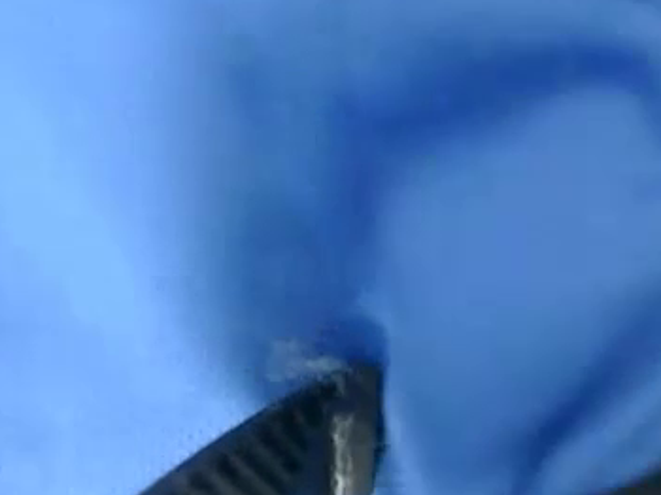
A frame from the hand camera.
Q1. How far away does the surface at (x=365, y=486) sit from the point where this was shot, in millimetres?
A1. 122 mm

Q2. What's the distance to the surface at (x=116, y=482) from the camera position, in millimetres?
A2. 134 mm

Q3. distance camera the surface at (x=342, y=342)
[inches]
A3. 4.7 in

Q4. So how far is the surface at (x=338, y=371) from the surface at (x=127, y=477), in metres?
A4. 0.038 m

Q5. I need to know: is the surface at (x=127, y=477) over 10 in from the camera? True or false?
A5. False

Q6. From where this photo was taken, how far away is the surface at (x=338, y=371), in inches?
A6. 4.7 in

